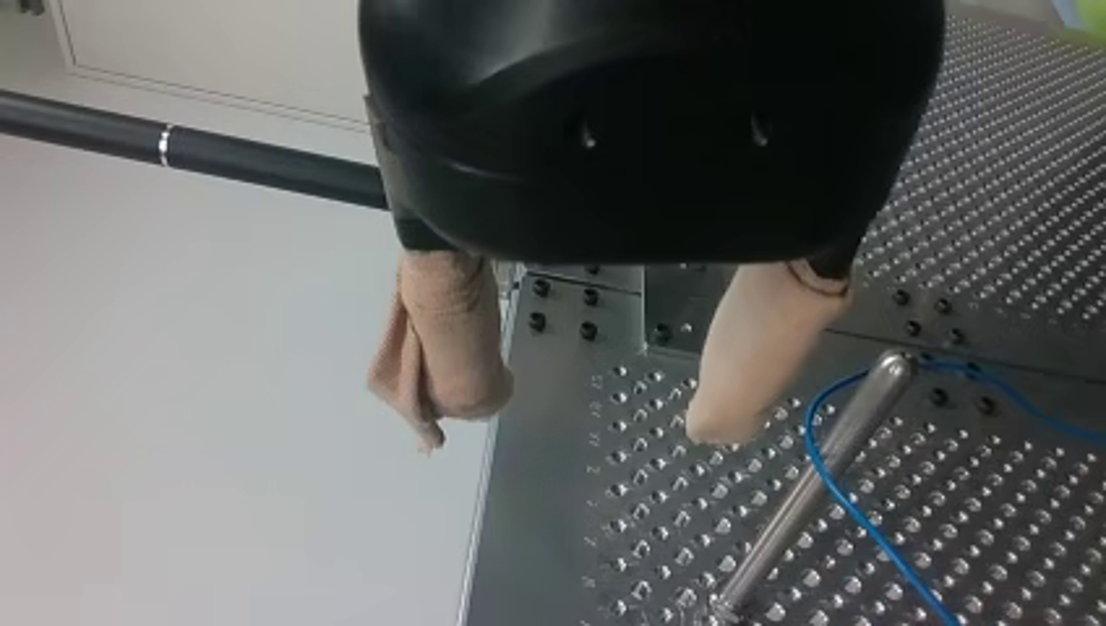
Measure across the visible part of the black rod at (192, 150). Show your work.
Real span ≈ 2.9 cm
Edges: (188, 171), (196, 130)
Span in pixels = √((196 - 188)² + (171 - 130)²) = 42 px
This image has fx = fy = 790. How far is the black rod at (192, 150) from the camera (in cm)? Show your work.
Depth = focal length · real span / span in pixels = 790 · 2.9 / 42 = 54.5 cm
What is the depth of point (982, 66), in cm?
89.1
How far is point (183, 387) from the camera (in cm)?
129.7
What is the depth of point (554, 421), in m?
0.40
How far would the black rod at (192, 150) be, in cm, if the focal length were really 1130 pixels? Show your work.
Depth = focal length · real span / span in pixels = 1130 · 2.9 / 42 = 78.0 cm
